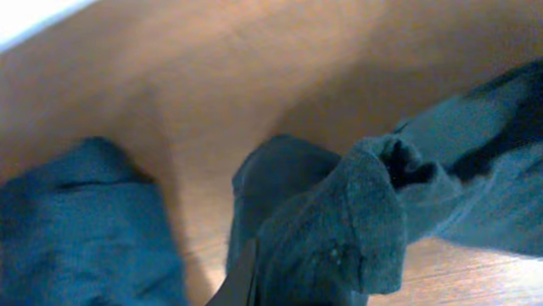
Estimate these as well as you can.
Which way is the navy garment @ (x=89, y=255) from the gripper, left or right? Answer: Left
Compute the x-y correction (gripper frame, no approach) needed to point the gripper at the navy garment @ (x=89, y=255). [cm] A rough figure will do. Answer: Left 22 cm, down 18 cm
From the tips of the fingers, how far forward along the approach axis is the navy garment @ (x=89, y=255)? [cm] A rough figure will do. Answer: 17 cm
